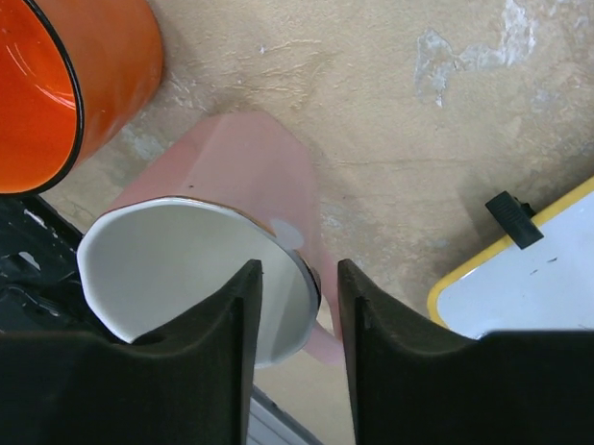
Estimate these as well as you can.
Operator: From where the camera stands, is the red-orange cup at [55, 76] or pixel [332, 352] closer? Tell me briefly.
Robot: Pixel [332, 352], by the look of it.
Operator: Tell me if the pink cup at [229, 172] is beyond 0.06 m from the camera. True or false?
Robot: true
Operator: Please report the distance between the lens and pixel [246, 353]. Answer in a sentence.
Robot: It's roughly 0.108 m from the lens.
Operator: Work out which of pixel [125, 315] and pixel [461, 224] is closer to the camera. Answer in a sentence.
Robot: That would be pixel [125, 315].
